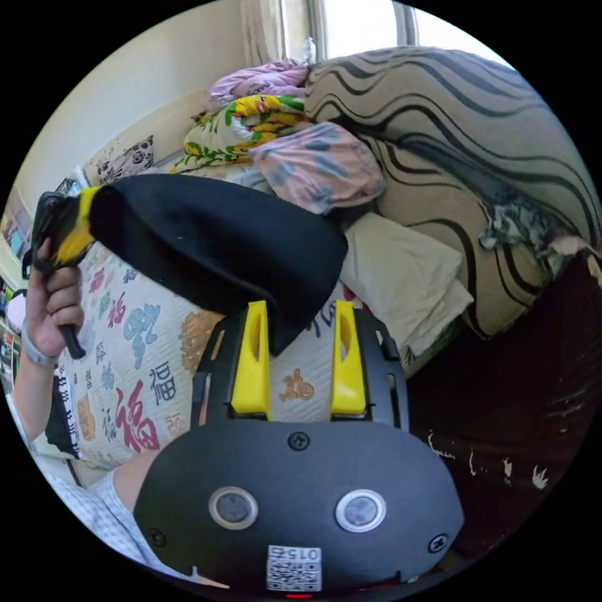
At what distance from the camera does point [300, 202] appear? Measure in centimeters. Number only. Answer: 58.1
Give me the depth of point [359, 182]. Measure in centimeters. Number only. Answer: 54.7
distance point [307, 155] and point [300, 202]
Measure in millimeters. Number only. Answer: 188
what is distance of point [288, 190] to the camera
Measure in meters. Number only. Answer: 0.565
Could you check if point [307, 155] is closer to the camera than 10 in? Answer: nope
